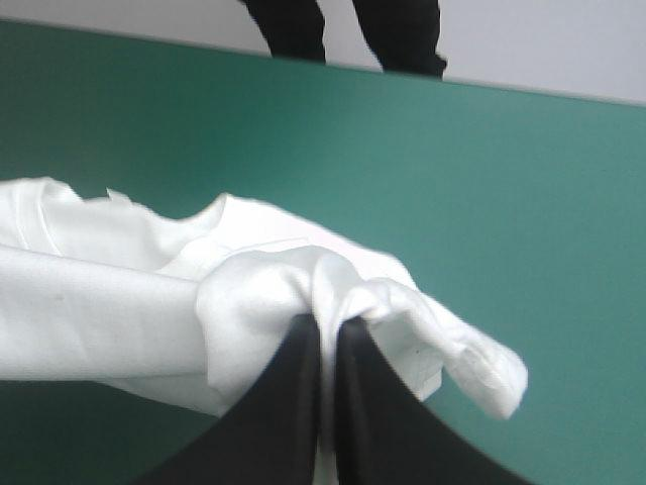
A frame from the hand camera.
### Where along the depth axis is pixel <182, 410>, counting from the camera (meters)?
0.336

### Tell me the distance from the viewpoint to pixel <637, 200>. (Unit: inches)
15.3

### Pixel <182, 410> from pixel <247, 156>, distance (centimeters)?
20.4

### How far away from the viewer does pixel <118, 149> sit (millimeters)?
431

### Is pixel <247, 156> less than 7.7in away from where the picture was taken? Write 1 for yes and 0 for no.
0

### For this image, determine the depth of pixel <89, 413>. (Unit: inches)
13.3

